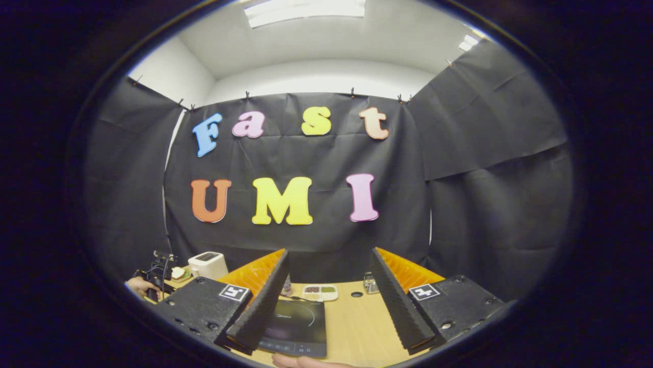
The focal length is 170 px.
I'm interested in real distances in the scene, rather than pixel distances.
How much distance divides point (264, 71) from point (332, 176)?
156.9cm

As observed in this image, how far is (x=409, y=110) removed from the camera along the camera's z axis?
103.5 cm

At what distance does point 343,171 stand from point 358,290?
2.439ft

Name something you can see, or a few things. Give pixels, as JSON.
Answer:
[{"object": "cooktop", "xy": [296, 319]}]

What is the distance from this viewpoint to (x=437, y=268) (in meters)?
0.68

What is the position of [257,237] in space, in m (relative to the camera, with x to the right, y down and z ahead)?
(-0.403, 0.327, 0.846)

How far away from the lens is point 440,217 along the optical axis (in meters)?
0.75

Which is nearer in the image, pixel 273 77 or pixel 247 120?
pixel 247 120

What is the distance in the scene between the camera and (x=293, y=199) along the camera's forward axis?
0.92 m

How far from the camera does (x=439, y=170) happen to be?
775 mm

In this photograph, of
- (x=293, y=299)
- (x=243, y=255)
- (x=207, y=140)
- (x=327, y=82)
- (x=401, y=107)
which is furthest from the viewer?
(x=327, y=82)

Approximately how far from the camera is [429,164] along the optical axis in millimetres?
869

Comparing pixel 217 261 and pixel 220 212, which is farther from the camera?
pixel 220 212

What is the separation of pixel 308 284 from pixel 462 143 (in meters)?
1.14

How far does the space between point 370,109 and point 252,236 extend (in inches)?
50.24

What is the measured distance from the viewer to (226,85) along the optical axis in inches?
47.08

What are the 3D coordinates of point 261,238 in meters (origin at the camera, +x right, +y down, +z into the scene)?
(-0.378, 0.332, 0.848)

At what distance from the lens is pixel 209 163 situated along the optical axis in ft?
2.91
